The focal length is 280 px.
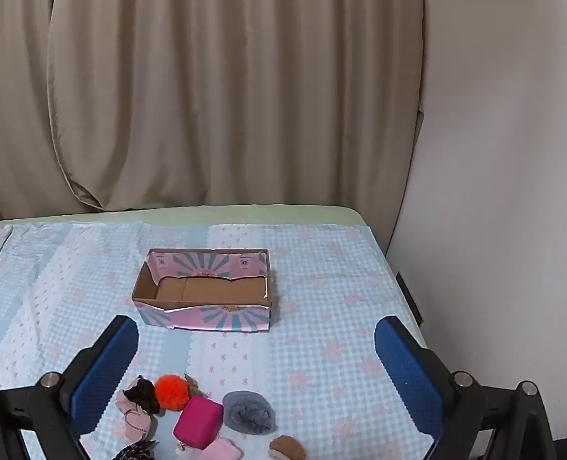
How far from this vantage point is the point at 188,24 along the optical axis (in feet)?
2.331

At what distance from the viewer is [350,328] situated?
633 mm

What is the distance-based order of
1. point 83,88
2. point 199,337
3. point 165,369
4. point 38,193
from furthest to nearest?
point 38,193
point 83,88
point 199,337
point 165,369

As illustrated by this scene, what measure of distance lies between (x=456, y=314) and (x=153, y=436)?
0.826m

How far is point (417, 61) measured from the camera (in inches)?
29.48

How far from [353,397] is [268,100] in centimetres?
90.7

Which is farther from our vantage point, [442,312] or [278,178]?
[278,178]

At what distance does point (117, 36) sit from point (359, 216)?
42.97 inches

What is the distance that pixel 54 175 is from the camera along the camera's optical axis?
0.869 meters

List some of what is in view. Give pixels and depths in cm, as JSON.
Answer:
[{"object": "bare cardboard box", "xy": [208, 319], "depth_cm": 59.1}]

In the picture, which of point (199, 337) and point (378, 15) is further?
point (378, 15)

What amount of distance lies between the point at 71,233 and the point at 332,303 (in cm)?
96.9

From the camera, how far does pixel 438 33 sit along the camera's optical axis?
63.4 centimetres

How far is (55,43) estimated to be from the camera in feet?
1.802

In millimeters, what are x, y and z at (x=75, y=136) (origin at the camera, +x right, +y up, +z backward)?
(-740, 353, -767)

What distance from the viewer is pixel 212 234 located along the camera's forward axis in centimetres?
89.6

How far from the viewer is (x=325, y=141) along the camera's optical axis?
101.6cm

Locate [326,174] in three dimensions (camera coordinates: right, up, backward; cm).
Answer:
(17.2, 22.1, -109.4)
